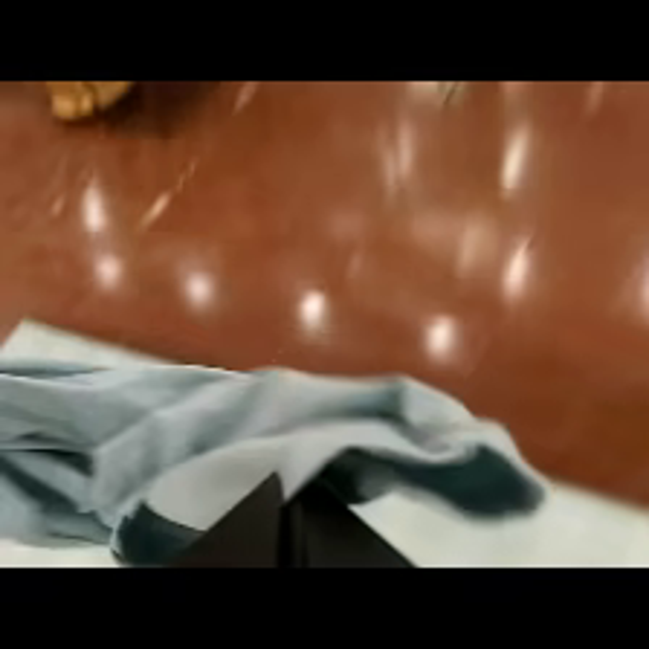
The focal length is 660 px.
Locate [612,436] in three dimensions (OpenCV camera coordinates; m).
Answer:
(0.306, 0.070, 0.616)

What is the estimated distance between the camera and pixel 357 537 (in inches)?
5.76

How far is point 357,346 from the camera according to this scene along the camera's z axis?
703 mm

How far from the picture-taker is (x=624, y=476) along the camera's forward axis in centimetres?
59.5

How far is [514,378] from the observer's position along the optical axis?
2.164 feet

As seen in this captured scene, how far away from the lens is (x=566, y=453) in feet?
2.02

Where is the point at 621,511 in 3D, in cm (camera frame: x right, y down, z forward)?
(29.6, 13.1, 58.1)

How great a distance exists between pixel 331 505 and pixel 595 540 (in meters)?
0.49

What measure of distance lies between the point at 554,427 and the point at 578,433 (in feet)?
0.07

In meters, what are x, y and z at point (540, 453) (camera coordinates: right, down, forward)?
(0.241, 0.086, 0.618)

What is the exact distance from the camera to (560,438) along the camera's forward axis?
2.041 feet

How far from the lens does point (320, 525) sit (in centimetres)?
15.5

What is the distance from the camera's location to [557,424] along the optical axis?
629 mm

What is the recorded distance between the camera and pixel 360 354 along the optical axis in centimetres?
69.7
